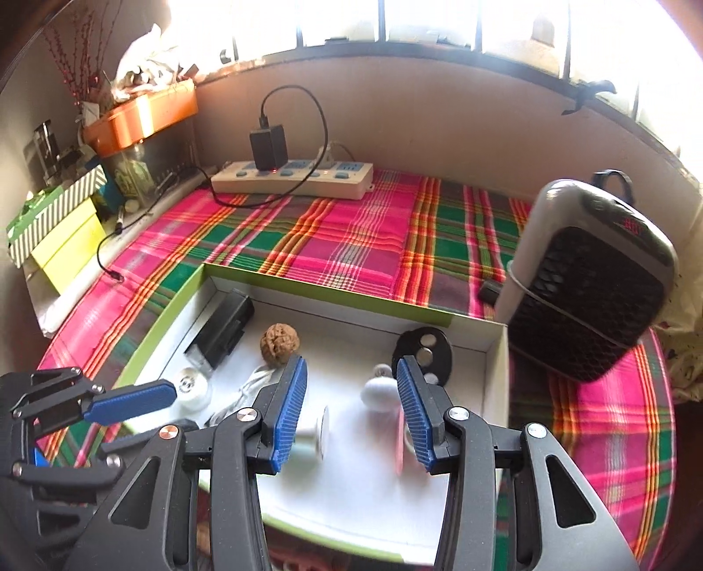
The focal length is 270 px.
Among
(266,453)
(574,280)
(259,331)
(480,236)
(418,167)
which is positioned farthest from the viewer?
(418,167)

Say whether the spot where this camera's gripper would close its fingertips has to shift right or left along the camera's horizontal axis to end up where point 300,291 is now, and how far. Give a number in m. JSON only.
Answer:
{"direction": "left", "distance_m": 0.036}

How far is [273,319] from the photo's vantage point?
0.678ft

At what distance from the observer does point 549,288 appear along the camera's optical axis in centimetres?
12.8

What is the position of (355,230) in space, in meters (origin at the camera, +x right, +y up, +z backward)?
(0.006, 0.069, -0.286)

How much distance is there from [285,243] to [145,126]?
35.6cm

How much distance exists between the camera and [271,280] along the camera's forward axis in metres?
0.19

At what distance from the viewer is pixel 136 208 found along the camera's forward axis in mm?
389

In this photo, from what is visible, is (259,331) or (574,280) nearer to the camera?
(574,280)

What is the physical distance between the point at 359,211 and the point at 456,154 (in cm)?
19.2

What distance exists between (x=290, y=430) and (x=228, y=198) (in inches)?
15.09

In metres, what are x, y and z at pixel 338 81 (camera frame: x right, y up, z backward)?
(-0.017, 0.328, -0.320)

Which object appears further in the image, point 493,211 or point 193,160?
point 193,160

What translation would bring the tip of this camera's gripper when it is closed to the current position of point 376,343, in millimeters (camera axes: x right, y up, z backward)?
(18, 2, -60)

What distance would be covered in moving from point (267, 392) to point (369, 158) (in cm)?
40.9

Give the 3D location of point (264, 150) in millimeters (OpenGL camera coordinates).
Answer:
(-123, 208, -337)

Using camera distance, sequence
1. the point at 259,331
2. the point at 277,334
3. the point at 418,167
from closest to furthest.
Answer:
the point at 277,334 < the point at 259,331 < the point at 418,167

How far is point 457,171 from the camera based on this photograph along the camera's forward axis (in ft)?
1.21

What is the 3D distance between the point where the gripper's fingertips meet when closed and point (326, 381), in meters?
0.05

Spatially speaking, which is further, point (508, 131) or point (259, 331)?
point (508, 131)

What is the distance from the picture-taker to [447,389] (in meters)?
0.16

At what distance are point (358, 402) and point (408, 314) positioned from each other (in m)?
0.07

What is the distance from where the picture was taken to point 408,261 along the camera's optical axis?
0.25m

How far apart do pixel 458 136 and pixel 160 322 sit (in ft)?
1.41

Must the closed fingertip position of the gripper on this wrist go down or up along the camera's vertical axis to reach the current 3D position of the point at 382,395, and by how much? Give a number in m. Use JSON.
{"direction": "down", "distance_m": 0.020}

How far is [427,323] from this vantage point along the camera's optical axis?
0.17 meters

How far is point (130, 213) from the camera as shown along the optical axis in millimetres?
387
